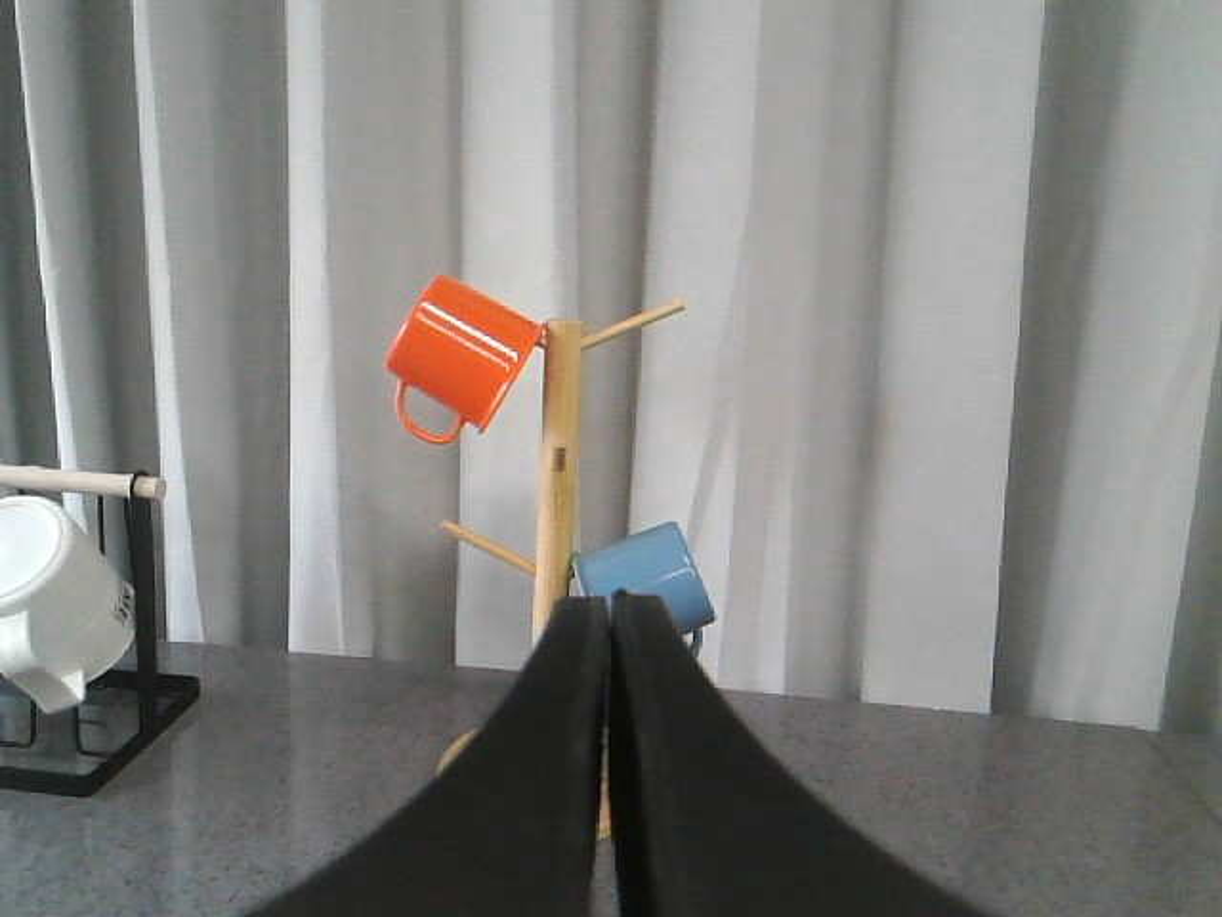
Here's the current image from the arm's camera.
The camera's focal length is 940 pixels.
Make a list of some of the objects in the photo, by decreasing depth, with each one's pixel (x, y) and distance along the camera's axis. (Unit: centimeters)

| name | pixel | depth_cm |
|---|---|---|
| white curtain | [932, 413] | 66.2 |
| black metal rack | [50, 753] | 58.0 |
| blue mug | [657, 560] | 54.4 |
| white mug | [67, 618] | 53.1 |
| wooden mug tree | [564, 342] | 51.9 |
| orange mug | [459, 344] | 49.7 |

